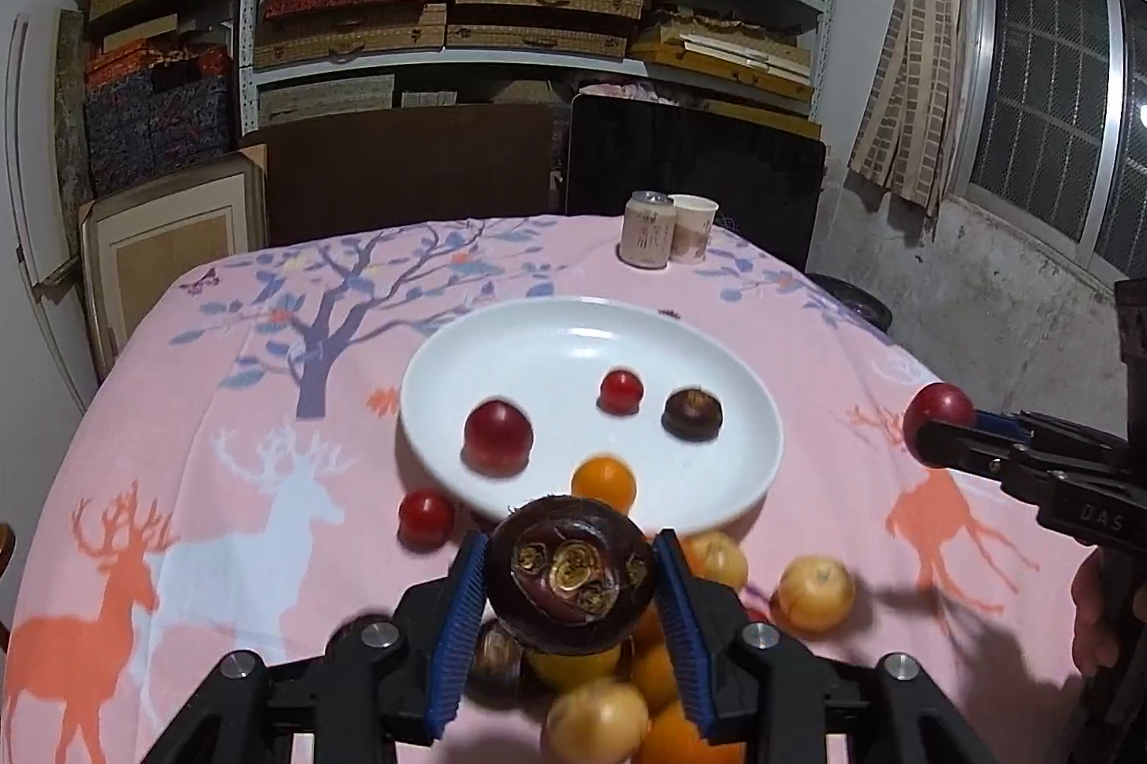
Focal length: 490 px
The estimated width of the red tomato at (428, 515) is one inch.
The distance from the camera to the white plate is sixteen inches.
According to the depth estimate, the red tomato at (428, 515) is ten inches from the camera.
